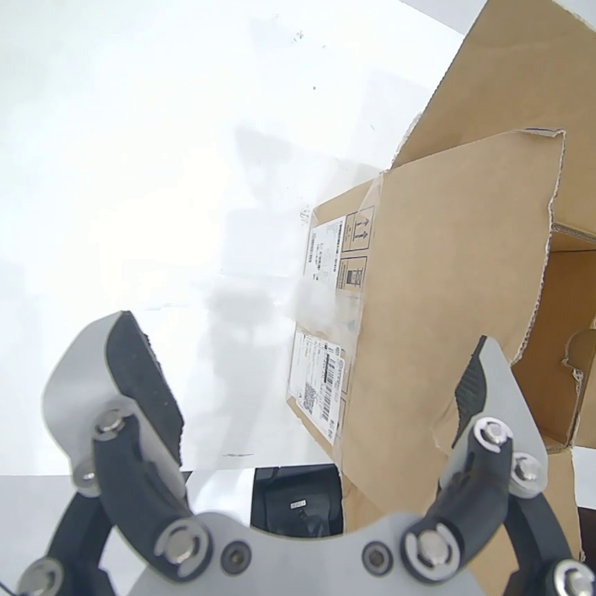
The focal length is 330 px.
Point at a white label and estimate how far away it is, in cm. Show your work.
Position in the image: (324, 252)
Edges: (319, 281), (328, 222)
Apparent size = sqrt((328 - 319)^2 + (281 - 222)^2) = 60 px
Physical size: about 6.1 cm
Distance from the camera = focal length * physical size / apparent size = 330 * 6.1 / 60 = 33.5 cm
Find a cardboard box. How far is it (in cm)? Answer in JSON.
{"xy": [546, 150], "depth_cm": 13.0}
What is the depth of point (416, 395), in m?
0.189
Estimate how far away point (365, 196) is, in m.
0.267
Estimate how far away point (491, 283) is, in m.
0.153
